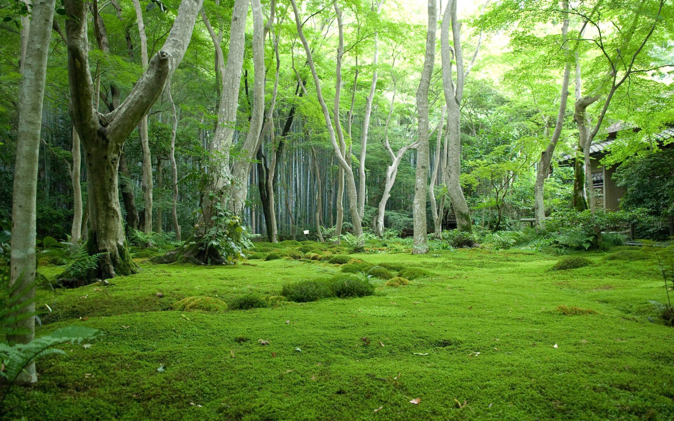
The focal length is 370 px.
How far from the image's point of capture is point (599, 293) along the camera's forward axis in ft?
12.0

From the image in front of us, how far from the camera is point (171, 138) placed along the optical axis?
436 inches

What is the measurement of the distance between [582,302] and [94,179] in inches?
182

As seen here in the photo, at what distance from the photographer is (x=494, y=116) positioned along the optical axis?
1870 cm

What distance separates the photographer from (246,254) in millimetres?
7598

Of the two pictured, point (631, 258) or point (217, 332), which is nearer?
point (217, 332)

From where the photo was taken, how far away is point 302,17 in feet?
40.3

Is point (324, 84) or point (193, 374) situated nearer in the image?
point (193, 374)

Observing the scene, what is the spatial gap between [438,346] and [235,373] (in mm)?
1162

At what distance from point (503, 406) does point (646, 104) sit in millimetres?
10627

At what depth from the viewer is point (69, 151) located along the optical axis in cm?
1111

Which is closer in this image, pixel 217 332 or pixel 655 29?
pixel 217 332

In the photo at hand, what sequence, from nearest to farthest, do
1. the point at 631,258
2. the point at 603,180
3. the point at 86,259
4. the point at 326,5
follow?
the point at 86,259 → the point at 631,258 → the point at 326,5 → the point at 603,180

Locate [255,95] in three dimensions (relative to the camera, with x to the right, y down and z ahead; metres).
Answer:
(-1.66, -2.35, 7.49)

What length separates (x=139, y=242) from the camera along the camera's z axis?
27.7 ft

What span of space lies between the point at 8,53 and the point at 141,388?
10.6 metres

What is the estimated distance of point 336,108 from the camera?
10430 mm

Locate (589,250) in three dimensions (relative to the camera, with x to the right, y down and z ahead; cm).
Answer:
(503, 80, 733)

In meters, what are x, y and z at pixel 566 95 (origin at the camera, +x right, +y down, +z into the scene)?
(5.82, -2.92, 9.34)

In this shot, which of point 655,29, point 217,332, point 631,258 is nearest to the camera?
point 217,332

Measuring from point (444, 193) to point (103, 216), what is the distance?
12724 mm

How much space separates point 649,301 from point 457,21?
10220 millimetres

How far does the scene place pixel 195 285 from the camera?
3555mm
